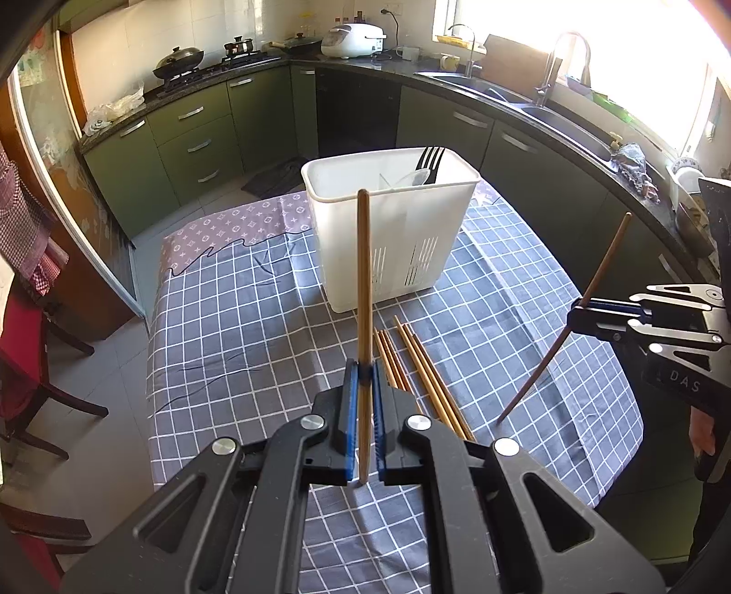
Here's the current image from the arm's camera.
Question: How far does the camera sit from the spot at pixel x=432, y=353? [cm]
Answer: roughly 29 centimetres

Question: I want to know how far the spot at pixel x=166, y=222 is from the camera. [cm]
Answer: roughly 141 centimetres

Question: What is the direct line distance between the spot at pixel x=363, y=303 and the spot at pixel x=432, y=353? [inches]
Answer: roughly 8 inches

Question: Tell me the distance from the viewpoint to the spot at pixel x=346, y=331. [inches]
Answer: roughly 12 inches

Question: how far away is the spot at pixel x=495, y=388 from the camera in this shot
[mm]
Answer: roughly 267 millimetres

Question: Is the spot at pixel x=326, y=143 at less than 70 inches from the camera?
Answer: yes

